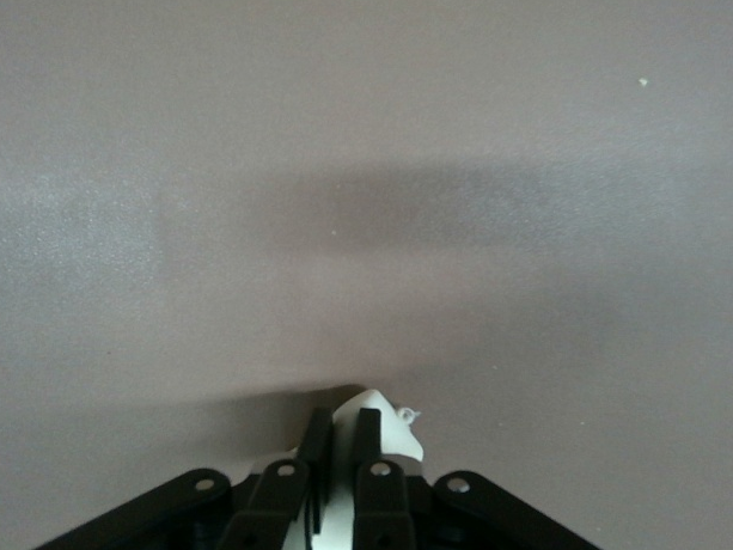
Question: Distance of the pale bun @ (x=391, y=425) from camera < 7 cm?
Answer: no

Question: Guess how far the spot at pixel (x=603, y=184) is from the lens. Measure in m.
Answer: Maybe 0.18 m.

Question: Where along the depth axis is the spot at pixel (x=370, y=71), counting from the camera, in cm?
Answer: Maybe 17 cm.

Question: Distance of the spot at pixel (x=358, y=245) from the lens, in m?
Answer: I'd estimate 0.17 m.

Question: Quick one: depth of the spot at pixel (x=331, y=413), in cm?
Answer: Around 16 cm.

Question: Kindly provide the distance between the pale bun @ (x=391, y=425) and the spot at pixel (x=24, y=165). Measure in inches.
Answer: 6 in or so.

